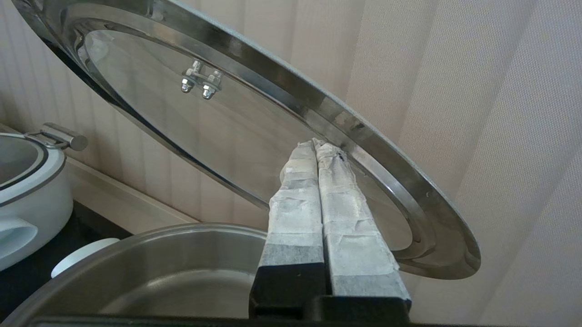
**How far back from the lens is the surface at (514, 200)? Answer in a sentence.**
Seen from the camera, the surface at (514, 200) lies at a depth of 28.5 cm.

**For the log: distance between the surface at (514, 200) and the surface at (122, 280)? Answer in a sentence.**
The 3D distance between the surface at (514, 200) and the surface at (122, 280) comes to 44.0 cm.

**farther from camera: the surface at (243, 274) than the surface at (334, 83)?**
Yep.

